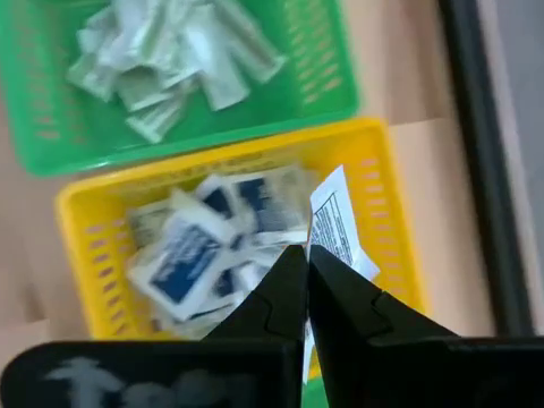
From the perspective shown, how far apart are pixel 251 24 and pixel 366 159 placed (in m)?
0.107

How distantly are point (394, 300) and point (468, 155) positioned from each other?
20.7 cm

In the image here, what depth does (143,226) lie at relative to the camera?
7.95 inches

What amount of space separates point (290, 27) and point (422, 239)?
15.7 cm

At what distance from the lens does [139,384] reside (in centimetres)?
3.6

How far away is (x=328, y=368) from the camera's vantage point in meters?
0.089

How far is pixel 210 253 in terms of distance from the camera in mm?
179

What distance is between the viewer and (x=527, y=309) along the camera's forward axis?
238 millimetres

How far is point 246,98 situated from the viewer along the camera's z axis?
22.0 centimetres

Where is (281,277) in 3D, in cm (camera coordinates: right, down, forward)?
(0.2, 1.7, 8.5)

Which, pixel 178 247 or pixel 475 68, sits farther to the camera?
pixel 475 68

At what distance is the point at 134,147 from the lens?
0.208m

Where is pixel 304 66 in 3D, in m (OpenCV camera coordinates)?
(0.019, -0.079, 0.211)

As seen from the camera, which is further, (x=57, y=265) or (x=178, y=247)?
(x=57, y=265)

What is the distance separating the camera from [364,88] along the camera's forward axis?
23.5 cm

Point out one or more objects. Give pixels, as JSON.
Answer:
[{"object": "single white sachet", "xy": [339, 230]}]

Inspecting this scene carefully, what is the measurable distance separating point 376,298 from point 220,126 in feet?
0.542
